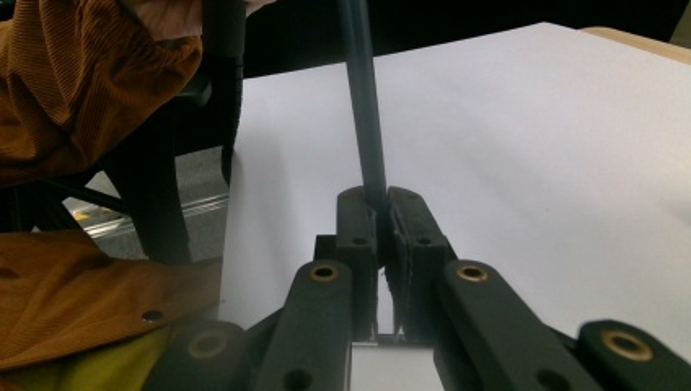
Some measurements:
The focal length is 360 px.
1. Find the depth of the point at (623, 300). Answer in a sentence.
From the lens, the point at (623, 300) is about 18.6 centimeters away.
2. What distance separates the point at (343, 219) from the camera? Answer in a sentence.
In this image, the depth of the point at (343, 219) is roughly 9.0 centimeters.
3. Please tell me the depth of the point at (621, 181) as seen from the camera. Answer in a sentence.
From the lens, the point at (621, 181) is about 25.6 centimeters away.
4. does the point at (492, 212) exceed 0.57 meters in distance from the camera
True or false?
False.
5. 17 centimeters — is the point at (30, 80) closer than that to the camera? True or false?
False.
